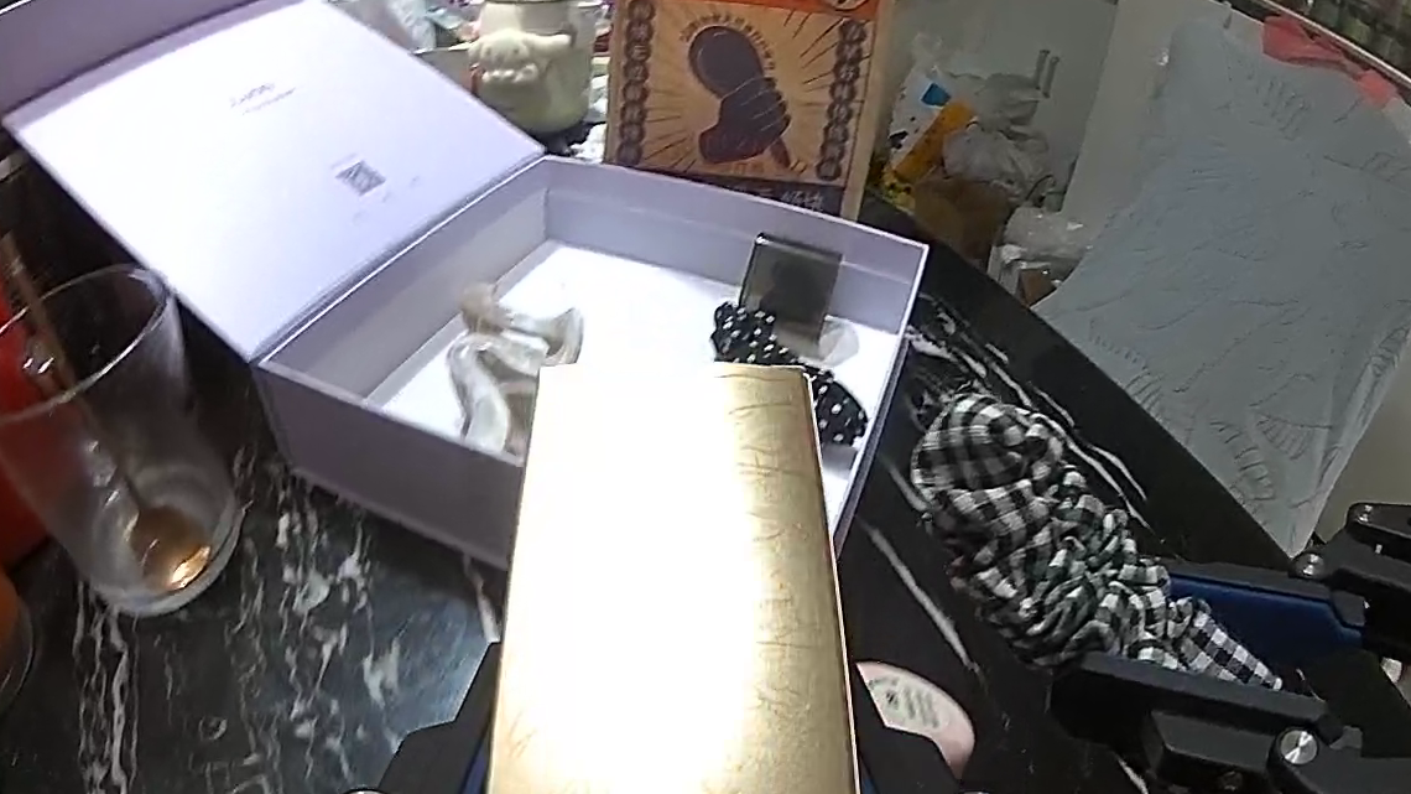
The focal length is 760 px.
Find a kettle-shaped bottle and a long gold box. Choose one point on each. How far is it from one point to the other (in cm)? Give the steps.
Kettle-shaped bottle: at (535, 15), depth ≈ 48.8 cm
Long gold box: at (668, 719), depth ≈ 8.6 cm
Difference across the image ≈ 37.7 cm
Depth difference = 48.8 - 8.6 = 40.2 cm
Straight-line distance = √(difference across the image² + depth difference²) = √(37.7² + 40.2²) = 55.1 cm
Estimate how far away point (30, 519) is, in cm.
24.5
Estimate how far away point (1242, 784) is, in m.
0.088
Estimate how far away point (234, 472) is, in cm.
29.7
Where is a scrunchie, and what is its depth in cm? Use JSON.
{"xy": [1025, 533], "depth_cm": 12.0}
